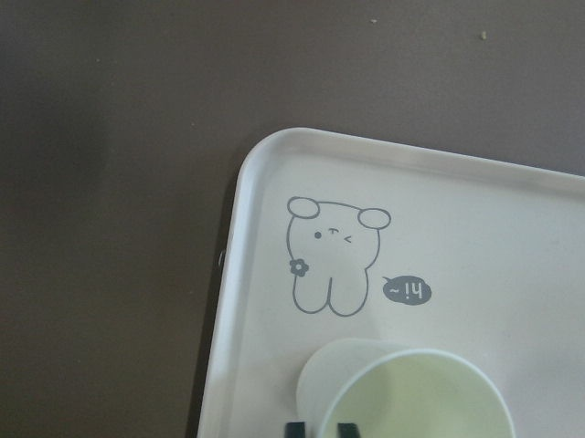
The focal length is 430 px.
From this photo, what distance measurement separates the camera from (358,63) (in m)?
0.254

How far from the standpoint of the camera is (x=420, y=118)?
255 millimetres

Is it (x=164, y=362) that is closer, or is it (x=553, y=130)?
(x=164, y=362)

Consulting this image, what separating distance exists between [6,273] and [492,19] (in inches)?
12.52

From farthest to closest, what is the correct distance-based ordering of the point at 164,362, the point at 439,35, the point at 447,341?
the point at 439,35, the point at 447,341, the point at 164,362

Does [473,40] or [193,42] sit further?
[473,40]

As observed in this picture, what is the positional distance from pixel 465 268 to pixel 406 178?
0.206 ft

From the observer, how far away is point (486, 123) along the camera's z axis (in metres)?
0.261

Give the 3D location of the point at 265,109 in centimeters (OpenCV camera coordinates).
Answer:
(-1.6, -6.5, 24.3)

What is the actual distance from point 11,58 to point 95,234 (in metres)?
0.106

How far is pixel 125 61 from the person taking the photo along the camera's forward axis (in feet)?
0.774

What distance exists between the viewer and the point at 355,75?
0.830ft

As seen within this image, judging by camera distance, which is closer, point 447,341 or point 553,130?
point 447,341

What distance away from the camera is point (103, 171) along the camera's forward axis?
228 mm

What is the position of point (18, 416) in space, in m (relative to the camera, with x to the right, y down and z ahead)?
(-0.136, 0.097, 0.209)

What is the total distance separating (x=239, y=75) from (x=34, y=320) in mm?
170

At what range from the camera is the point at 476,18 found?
0.268 meters

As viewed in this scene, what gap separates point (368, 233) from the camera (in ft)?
0.795

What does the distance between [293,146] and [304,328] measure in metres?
0.100

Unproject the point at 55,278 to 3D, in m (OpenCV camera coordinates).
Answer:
(-0.122, 0.030, 0.219)

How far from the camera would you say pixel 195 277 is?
0.228m

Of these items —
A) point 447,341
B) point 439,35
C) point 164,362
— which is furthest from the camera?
point 439,35

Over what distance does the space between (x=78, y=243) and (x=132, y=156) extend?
5.4 cm
